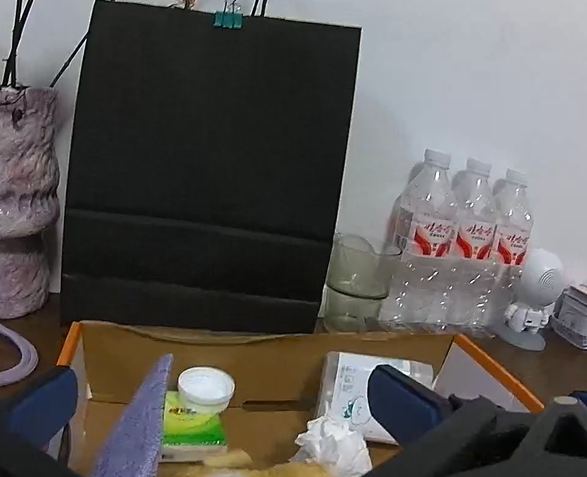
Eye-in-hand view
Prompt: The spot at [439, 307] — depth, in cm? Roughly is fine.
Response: 56 cm.

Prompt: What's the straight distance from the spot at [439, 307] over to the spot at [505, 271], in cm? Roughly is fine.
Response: 10 cm.

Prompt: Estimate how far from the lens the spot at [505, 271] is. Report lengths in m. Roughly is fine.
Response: 0.55 m.

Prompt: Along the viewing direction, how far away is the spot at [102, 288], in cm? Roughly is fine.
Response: 40 cm.

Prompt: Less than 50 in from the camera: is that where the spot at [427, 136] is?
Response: Yes.

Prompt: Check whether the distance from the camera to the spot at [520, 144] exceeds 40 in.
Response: No.

